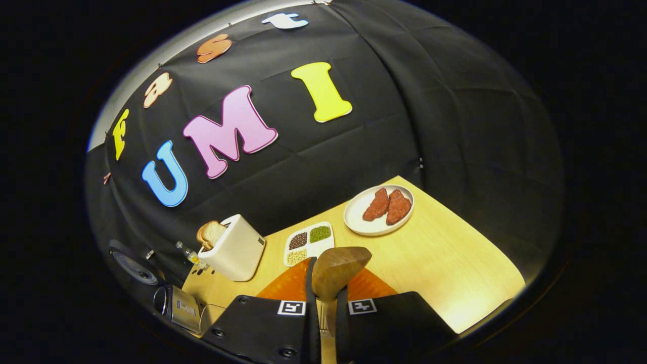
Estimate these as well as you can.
front-most of point (355, 122), the wooden spoon located at (337, 270)	the wooden spoon located at (337, 270)
farther from viewpoint point (370, 144) vs point (257, 124)	point (370, 144)
distance from the wooden spoon located at (337, 270) to point (257, 124)	629 millimetres
distance between point (413, 98) and point (355, 122)	331 millimetres
point (459, 215) camera distance	651 millimetres
more distant of point (267, 171) / point (371, 172)	point (371, 172)
point (413, 98) depth	582 millimetres
